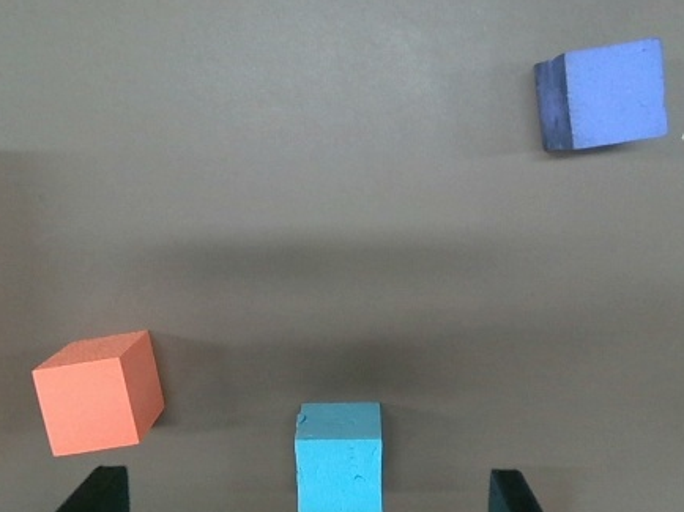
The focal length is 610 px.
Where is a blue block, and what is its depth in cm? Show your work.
Pixel: (599, 95)
Edge pixels: (539, 106), (663, 86)
Apparent size = √((663 - 539)² + (106 - 86)²) = 126 px
Physical size ≈ 7.7 cm
Distance = focal length · physical size / apparent size = 610 · 7.7 / 126 = 37.3 cm
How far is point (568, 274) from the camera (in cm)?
44.8
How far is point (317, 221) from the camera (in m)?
0.441
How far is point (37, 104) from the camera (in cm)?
42.6
